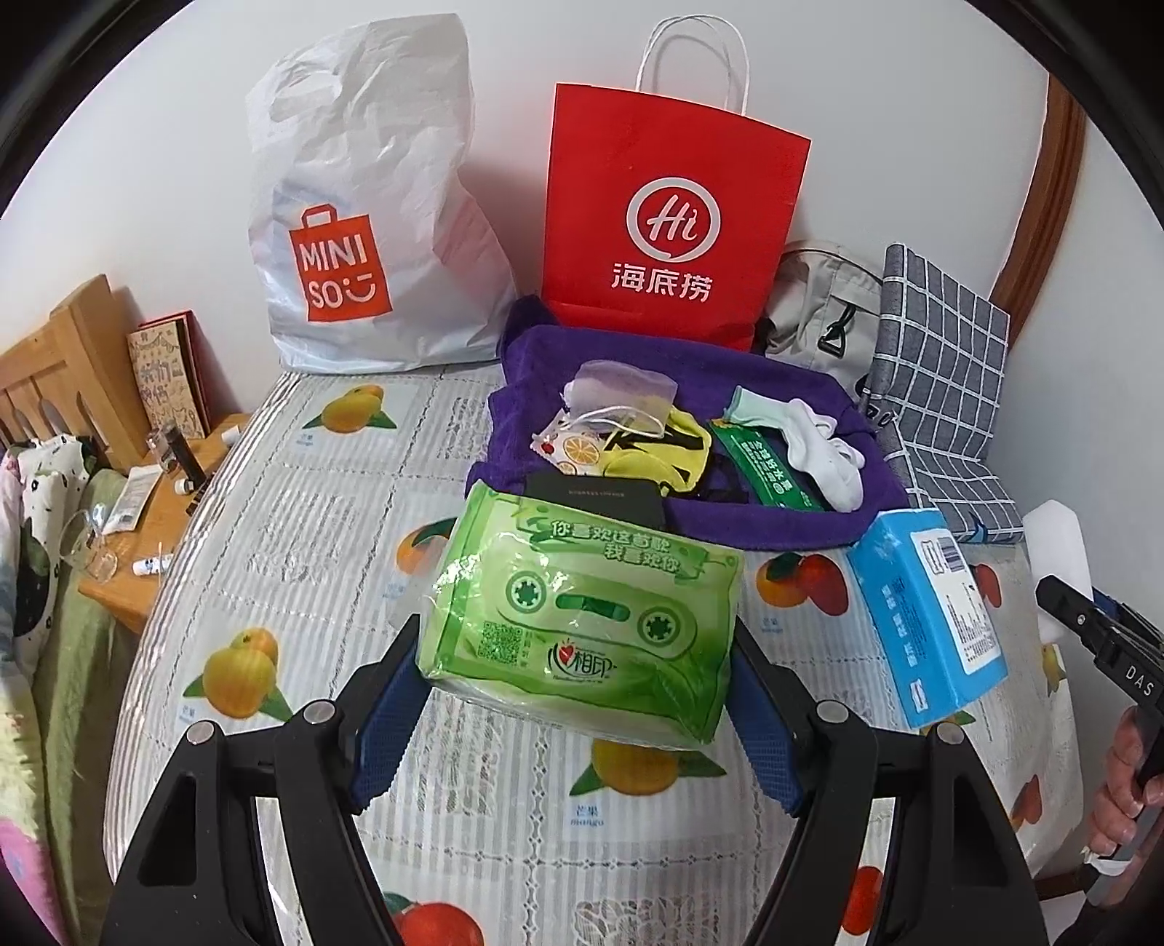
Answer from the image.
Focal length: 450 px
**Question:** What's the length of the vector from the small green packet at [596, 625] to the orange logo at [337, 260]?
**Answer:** ~332 millimetres

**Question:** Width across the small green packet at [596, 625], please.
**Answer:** ~50 millimetres

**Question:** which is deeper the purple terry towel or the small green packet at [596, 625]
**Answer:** the purple terry towel

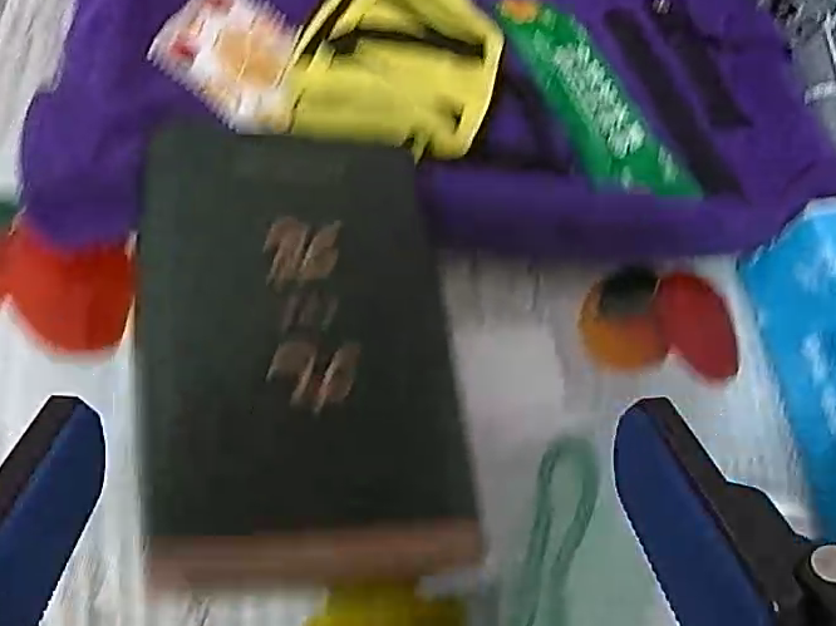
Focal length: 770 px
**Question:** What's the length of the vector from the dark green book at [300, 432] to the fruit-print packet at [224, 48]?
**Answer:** ~160 millimetres

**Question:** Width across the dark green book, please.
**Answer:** ~76 millimetres

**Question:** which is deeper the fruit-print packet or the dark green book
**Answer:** the fruit-print packet

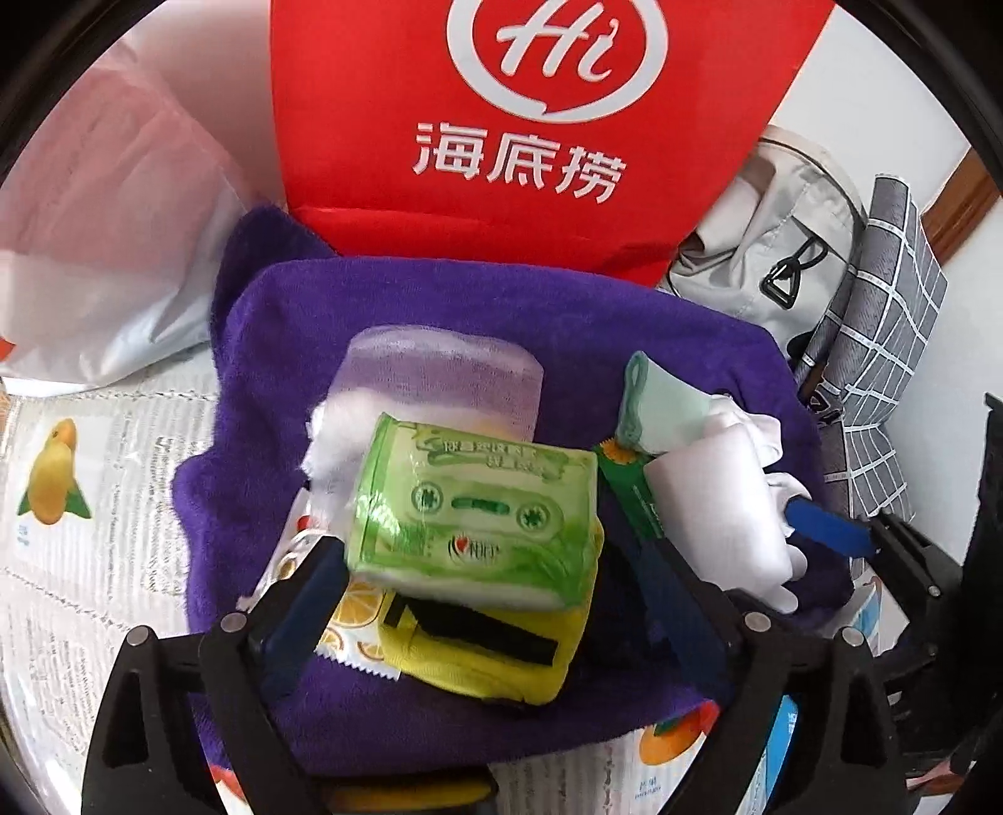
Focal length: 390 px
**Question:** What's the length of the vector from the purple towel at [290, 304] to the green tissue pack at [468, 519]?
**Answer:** ~127 millimetres

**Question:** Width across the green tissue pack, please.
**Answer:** ~52 millimetres

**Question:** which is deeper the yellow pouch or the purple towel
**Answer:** the purple towel

